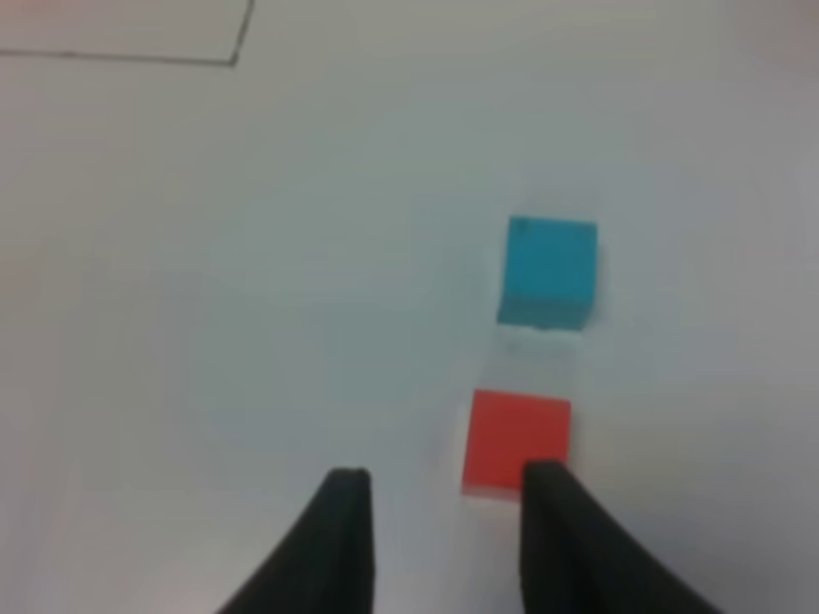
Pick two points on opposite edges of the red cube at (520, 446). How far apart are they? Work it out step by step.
Real size ≈ 3.9 cm
Edges: (468, 441), (568, 452)
Apparent size = √((568 - 468)² + (452 - 441)²) = 101 px
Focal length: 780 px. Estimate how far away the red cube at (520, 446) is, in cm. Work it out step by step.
Depth = focal length · real size / apparent size = 780 · 3.9 / 101 = 30.1 cm
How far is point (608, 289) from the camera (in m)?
0.374
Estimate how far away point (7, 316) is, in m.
0.370
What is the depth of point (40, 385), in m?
0.356
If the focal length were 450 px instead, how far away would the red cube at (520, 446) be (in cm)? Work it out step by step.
Depth = focal length · real size / apparent size = 450 · 3.9 / 101 = 17.4 cm
